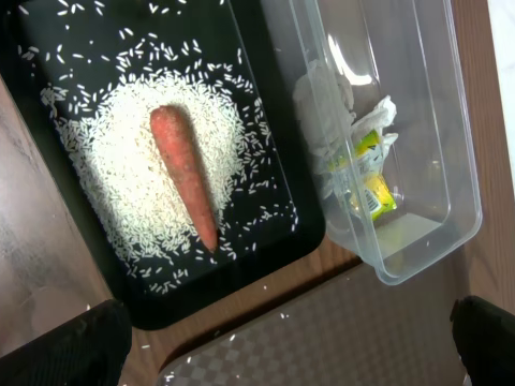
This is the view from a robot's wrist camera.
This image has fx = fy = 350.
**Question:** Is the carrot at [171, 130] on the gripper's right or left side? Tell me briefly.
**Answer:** Left, as far as I can tell.

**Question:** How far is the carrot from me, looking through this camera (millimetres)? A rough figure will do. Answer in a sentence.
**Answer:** The carrot sits about 271 mm away.

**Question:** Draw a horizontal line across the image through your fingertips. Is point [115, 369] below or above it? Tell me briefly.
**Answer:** In the image, point [115, 369] is below the fingertips.

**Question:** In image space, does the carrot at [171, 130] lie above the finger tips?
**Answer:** Yes.

